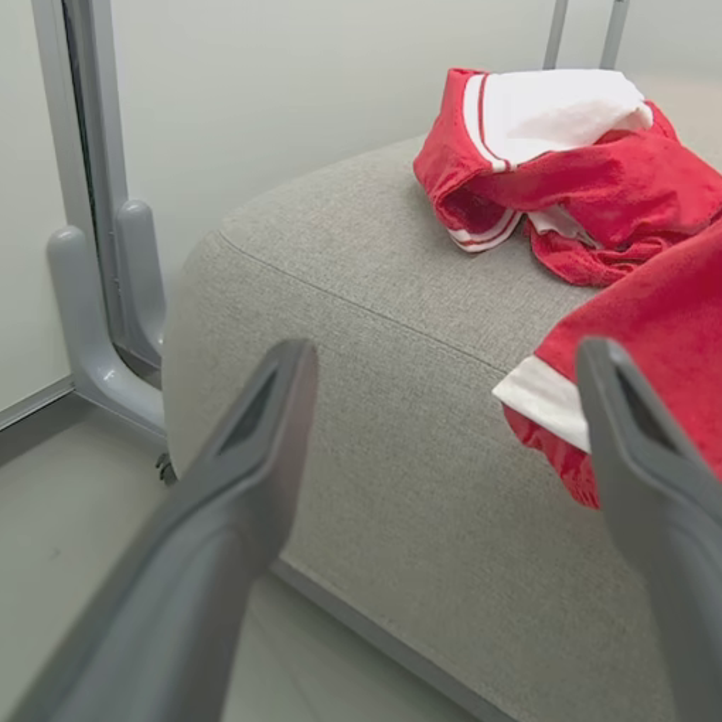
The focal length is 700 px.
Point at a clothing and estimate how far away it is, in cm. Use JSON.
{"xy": [555, 152], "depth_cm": 41.2}
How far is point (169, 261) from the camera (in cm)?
79.6
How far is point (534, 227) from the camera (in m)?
0.442
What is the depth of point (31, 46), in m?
0.570
